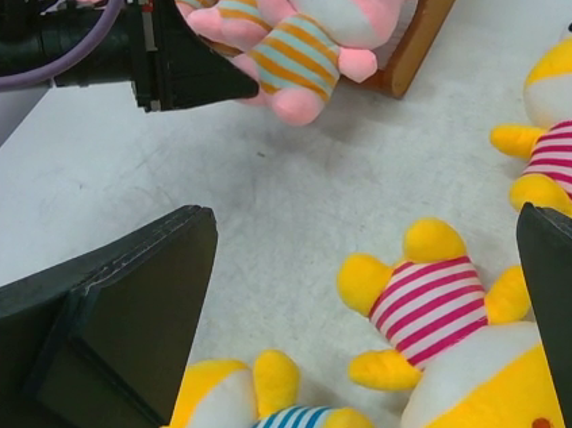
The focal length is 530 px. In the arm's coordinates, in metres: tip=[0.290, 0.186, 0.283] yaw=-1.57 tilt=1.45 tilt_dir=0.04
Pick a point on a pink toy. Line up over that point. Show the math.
Pink toy: at (340, 10)
Spot straight below the gripper: (477, 353)
Error right in the picture ≈ -0.079 m
Error up in the picture ≈ 0.276 m
Picture right, in the arm's axes = (cos(yaw), sin(yaw)) = (cos(-1.57), sin(-1.57)) = (0.001, -1.000)
Picture up, in the arm's axes = (-sin(yaw), cos(yaw)) = (1.000, 0.001)
Move = error right · picture right + error up · picture up = -0.079 · (0.001, -1.000) + 0.276 · (1.000, 0.001) = (0.276, 0.079) m
New position = tip + move = (0.290, 0.186) + (0.276, 0.079) = (0.566, 0.265) m
Distance to move = √(0.276² + 0.079²) = 0.287 m
Lined up already (within 0.02 m)? 0.287 ≥ 0.02, so no
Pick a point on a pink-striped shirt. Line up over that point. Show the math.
Pink-striped shirt: at (430, 305)
Spot straight below the gripper: (477, 353)
Error right in the picture ≈ -0.028 m
Error up in the picture ≈ 0.033 m
Picture right, in the arm's axes = (cos(yaw), sin(yaw)) = (cos(-1.57), sin(-1.57)) = (0.001, -1.000)
Picture up, in the arm's axes = (-sin(yaw), cos(yaw)) = (1.000, 0.001)
Move = error right · picture right + error up · picture up = -0.028 · (0.001, -1.000) + 0.033 · (1.000, 0.001) = (0.033, 0.028) m
New position = tip + move = (0.290, 0.186) + (0.033, 0.028) = (0.323, 0.214) m
Distance to move = √(0.033² + 0.028²) = 0.043 m
Lined up already (within 0.02 m)? 0.043 ≥ 0.02, so no
